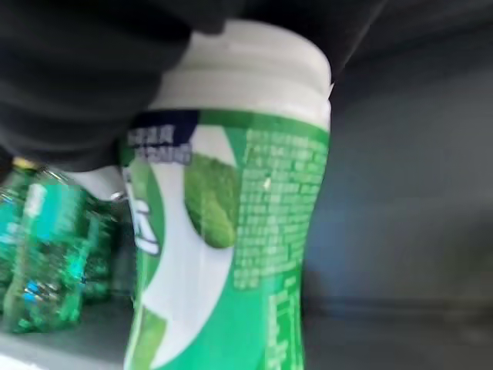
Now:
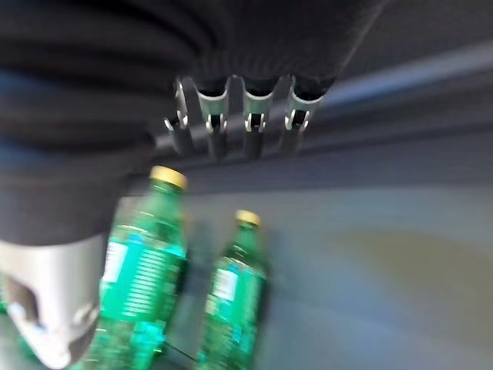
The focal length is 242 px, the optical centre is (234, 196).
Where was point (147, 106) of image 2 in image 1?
moved
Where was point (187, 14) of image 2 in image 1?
on the gripper
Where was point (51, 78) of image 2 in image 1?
on the gripper
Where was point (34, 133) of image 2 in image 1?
on the gripper
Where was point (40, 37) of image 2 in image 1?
on the gripper
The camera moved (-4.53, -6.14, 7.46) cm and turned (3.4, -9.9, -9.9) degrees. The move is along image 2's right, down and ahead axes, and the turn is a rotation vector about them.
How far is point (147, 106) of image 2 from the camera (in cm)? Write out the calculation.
Same point in image 1: it moved, so can't triangulate
Depth ≈ 6.4 cm
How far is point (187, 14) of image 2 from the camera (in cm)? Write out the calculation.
Same point in image 1: it moves with the camera, so can't triangulate
Depth ≈ 5.0 cm
